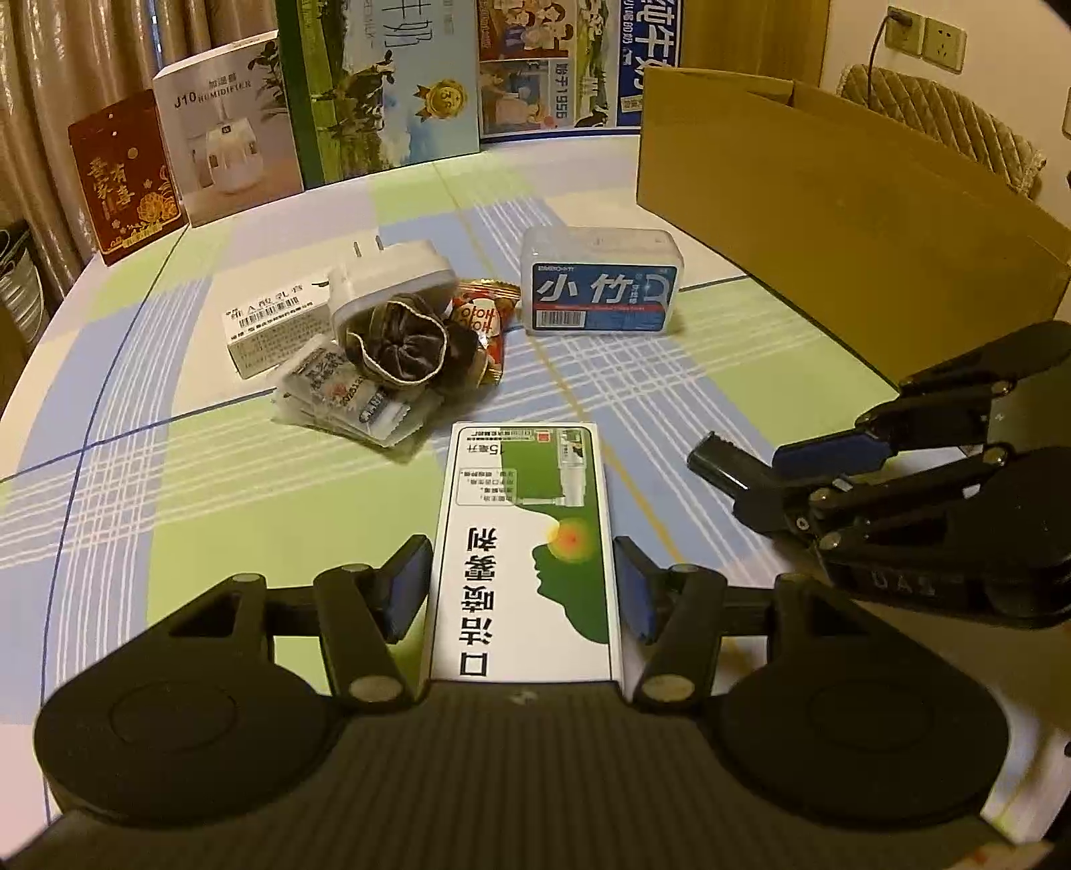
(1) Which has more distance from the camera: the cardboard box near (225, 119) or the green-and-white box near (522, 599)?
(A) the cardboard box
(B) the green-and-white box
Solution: A
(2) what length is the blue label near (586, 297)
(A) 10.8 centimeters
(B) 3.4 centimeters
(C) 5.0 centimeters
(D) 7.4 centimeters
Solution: D
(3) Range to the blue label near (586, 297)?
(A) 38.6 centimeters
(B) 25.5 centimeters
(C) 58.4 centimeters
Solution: B
